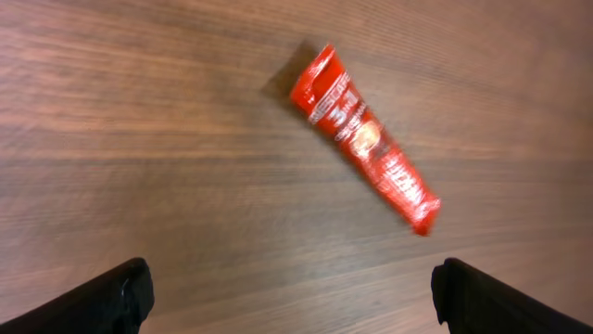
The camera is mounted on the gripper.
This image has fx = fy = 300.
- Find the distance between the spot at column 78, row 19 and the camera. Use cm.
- 10.3 centimetres
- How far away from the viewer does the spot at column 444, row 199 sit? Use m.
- 0.232 metres
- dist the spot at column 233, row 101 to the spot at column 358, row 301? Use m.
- 0.163 metres
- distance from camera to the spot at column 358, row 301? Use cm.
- 21.3 centimetres
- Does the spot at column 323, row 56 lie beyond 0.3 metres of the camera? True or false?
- False
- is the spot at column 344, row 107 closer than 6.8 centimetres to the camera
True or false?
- False
